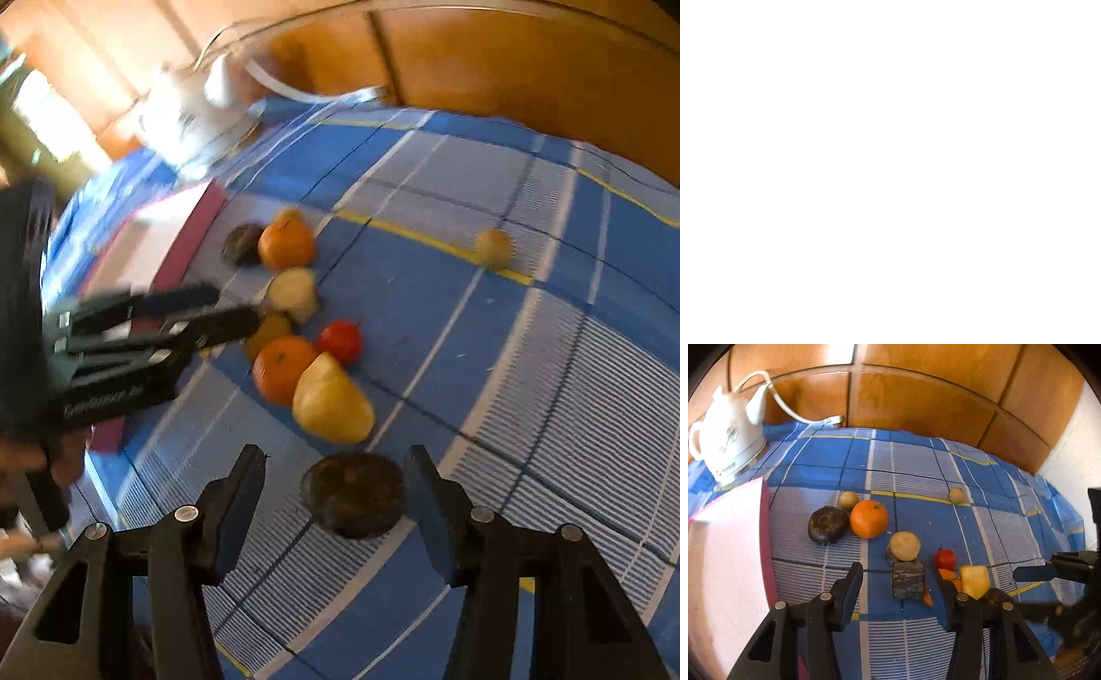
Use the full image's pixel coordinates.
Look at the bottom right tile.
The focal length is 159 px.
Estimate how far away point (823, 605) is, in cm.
6.7
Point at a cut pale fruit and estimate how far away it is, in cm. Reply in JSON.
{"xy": [904, 546], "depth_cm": 15.5}
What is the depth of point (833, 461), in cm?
23.7
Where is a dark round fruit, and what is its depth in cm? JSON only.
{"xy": [827, 524], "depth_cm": 14.8}
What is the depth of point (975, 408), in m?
0.298
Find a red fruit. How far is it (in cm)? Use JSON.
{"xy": [944, 558], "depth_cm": 15.9}
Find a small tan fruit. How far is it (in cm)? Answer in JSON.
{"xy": [957, 495], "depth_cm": 22.7}
